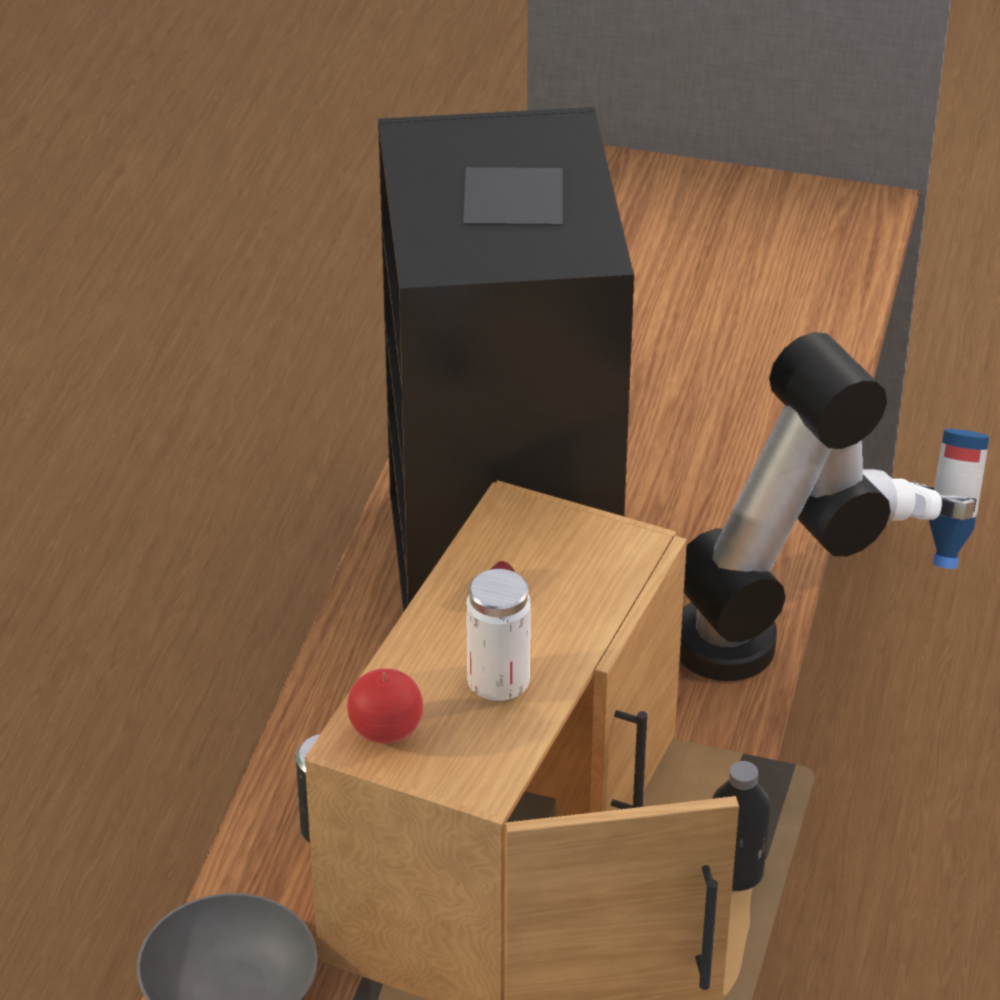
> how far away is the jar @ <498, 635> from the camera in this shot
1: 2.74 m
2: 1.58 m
1
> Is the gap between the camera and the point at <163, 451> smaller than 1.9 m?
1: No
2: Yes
1
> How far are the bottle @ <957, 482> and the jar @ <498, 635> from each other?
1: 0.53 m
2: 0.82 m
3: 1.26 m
2
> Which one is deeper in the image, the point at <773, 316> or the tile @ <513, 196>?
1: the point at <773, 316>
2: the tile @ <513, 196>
1
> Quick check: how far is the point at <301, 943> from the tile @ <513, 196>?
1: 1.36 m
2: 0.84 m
2
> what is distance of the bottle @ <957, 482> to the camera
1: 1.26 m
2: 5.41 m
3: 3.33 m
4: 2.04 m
3
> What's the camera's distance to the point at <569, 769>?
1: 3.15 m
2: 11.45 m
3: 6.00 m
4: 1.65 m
1
